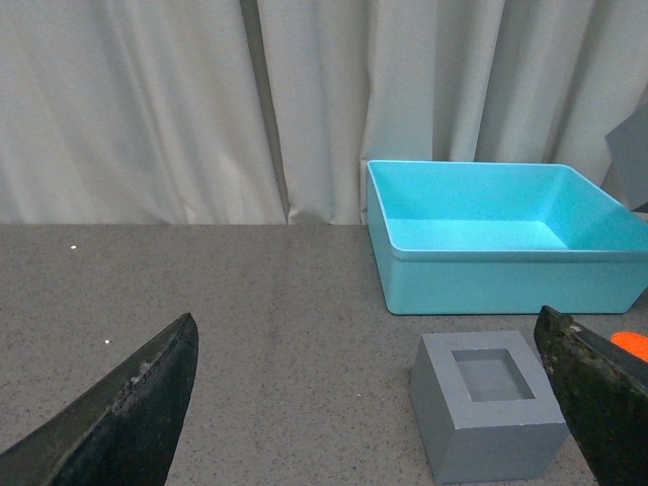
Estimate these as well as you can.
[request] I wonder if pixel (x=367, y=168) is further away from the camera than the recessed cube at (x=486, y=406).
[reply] yes
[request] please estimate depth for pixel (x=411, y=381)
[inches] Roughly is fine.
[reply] roughly 15 inches
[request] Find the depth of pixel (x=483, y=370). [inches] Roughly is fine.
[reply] roughly 13 inches
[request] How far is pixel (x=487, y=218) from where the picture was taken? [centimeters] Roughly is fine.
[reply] roughly 67 centimeters
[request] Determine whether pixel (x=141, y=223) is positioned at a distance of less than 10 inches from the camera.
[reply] no
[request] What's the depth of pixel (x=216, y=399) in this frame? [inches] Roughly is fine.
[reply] roughly 15 inches
